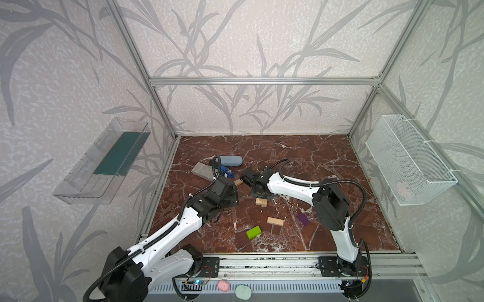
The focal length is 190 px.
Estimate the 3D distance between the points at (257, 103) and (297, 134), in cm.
36.2
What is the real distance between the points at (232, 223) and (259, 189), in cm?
30.9
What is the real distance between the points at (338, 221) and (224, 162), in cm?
69.0
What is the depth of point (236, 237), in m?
0.831
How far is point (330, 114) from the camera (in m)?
1.170
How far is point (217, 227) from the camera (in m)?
0.858
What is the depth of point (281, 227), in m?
0.859
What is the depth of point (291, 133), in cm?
127.8
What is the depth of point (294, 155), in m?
1.138
